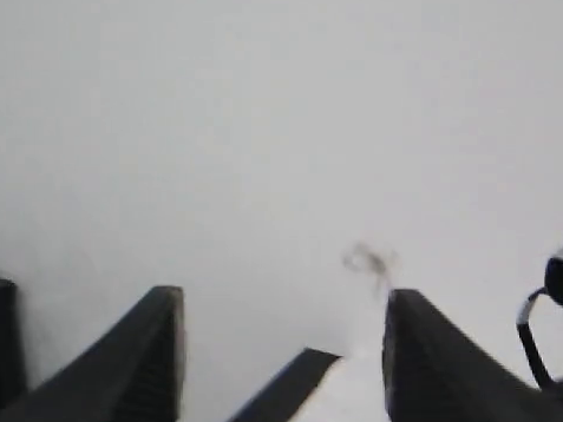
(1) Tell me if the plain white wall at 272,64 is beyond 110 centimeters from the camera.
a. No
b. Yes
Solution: a
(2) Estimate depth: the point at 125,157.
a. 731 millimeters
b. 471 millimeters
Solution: a
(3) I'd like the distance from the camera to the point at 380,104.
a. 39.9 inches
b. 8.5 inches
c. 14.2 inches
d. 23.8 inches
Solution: d
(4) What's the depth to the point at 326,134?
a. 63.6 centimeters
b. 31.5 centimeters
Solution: a
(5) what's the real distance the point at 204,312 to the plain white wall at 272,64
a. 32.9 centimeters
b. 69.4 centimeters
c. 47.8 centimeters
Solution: a
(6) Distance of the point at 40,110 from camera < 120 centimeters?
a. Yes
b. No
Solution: a
